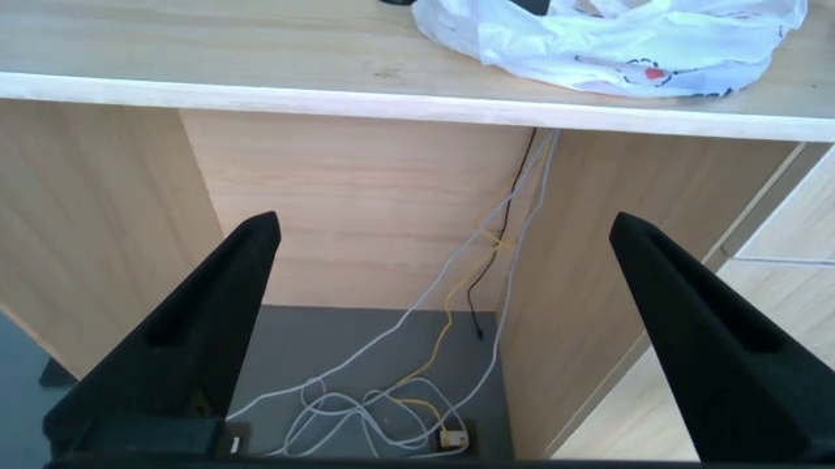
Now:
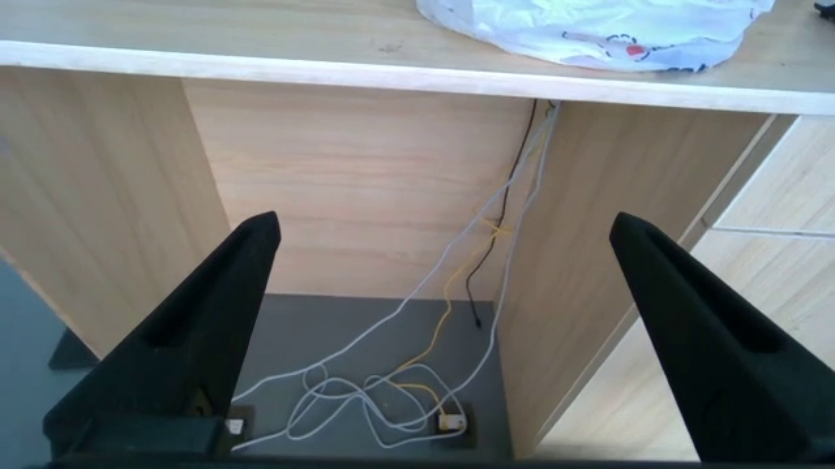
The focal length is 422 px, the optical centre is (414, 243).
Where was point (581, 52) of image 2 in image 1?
[596, 77]
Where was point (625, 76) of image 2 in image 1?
[644, 103]
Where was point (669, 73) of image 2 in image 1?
[693, 99]
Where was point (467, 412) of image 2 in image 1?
[469, 428]
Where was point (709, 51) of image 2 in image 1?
[735, 74]
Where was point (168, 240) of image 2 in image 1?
[159, 259]
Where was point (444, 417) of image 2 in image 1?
[445, 433]
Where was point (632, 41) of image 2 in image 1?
[653, 65]
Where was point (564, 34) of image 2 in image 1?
[577, 58]
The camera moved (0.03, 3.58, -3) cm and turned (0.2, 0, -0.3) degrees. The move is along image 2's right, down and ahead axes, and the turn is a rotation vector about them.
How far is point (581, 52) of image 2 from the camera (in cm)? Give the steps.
Same point in image 1: (596, 77)
Lens distortion: small
With the camera's turn undone = (596, 77) rotated by (-0.2, 0, 0.3) degrees = (597, 80)
Disparity in y = 80 - 52 = 28 px
Pixels from centre = 80 - 243 = -163 px
Depth = (focal length * move down - pixels from centre * move ahead) / disparity = (422 * 3.58 - (-163) * (-3)) / 28 = (1510.76 - 489) / 28 = 1021.76 / 28 = 36.5 cm
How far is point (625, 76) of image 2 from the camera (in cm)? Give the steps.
Same point in image 1: (644, 103)
Lens distortion: small
With the camera's turn undone = (644, 103) rotated by (-0.2, 0, 0.3) degrees = (644, 106)
Disparity in y = 106 - 76 = 30 px
Pixels from centre = 106 - 243 = -137 px
Depth = (focal length * move down - pixels from centre * move ahead) / disparity = (422 * 3.58 - (-137) * (-3)) / 30 = (1510.76 - 411) / 30 = 1099.76 / 30 = 36.7 cm
